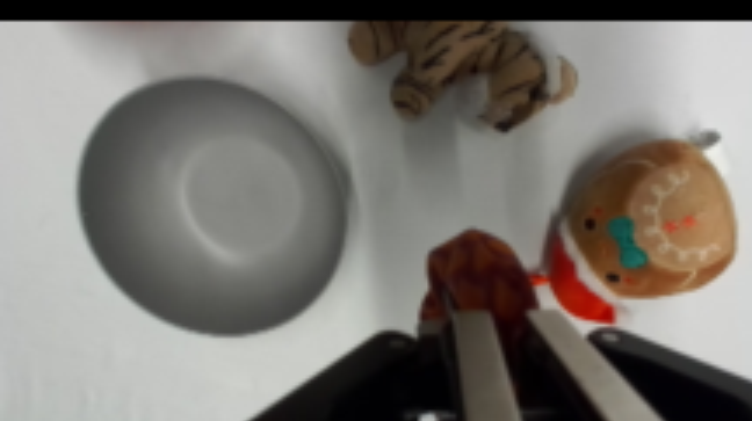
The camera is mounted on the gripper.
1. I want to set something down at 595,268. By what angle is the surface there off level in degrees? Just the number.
46
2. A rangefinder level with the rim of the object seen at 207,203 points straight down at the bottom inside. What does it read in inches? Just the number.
2.2
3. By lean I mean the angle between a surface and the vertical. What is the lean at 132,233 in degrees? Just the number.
22
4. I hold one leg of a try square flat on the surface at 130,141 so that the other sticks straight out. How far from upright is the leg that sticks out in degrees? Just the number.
69
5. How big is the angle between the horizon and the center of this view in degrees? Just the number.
77
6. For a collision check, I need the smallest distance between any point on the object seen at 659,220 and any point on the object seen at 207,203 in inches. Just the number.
6.1
